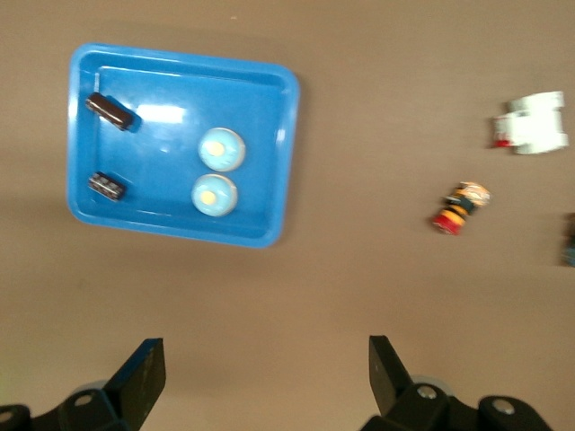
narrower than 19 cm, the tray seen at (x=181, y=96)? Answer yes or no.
no
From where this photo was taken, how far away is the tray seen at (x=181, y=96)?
52.1 cm
